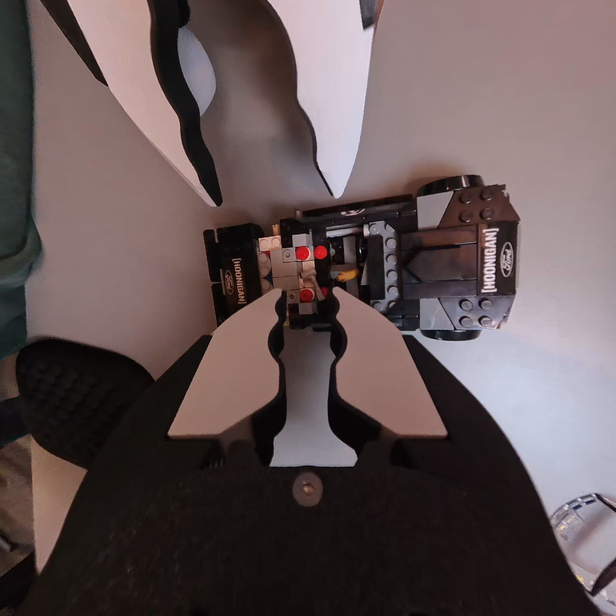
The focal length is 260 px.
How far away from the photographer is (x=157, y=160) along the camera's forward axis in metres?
0.19

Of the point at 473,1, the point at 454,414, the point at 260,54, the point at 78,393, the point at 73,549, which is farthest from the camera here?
the point at 78,393

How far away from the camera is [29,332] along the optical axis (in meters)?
0.28

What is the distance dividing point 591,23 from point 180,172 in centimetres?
19.1

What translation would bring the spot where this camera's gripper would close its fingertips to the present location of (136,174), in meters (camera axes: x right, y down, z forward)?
(-0.134, -0.097, 0.058)

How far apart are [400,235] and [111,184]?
23.2cm

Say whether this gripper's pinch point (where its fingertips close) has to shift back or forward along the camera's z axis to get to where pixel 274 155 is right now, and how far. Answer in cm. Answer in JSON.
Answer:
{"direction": "forward", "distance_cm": 2.2}

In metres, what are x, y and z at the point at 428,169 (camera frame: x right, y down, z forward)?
(0.066, -0.076, 0.141)

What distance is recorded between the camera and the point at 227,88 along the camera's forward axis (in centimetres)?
16.8

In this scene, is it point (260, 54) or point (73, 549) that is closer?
point (73, 549)

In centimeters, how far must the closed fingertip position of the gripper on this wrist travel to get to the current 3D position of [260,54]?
15.0

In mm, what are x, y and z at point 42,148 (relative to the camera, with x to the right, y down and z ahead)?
(-234, -141, 228)

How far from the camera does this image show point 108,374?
0.23 meters

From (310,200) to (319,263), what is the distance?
0.150ft

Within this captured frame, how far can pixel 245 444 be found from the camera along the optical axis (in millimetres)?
60

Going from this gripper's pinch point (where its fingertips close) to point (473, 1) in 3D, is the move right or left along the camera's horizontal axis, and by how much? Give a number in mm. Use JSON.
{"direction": "right", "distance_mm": 79}

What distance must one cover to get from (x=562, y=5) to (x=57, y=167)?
0.35 meters

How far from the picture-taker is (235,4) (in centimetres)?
15.7

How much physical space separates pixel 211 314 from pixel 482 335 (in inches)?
7.24

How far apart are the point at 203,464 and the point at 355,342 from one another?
5.7cm

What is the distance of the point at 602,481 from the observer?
0.14 meters

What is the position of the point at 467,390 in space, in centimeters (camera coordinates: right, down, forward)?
(4.5, 2.4, 7.4)

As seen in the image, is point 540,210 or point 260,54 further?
point 260,54

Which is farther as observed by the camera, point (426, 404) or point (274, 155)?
point (274, 155)

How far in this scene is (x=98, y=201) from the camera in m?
0.22

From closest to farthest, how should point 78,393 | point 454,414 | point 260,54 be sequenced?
point 454,414 → point 260,54 → point 78,393

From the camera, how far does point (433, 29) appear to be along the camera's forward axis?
0.13 meters
